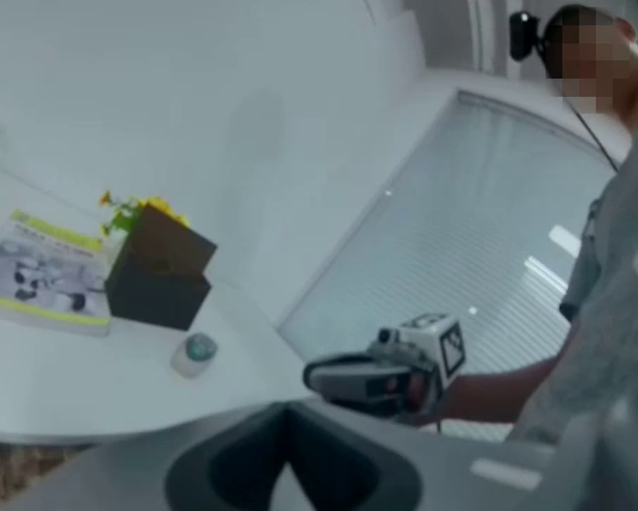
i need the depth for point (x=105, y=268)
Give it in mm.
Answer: 263
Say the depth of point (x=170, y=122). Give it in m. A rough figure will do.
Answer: 0.47
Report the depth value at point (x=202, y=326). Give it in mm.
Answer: 387
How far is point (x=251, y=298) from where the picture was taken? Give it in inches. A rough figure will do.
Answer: 33
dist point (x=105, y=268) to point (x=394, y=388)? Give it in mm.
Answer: 471
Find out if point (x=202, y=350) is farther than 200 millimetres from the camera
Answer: Yes
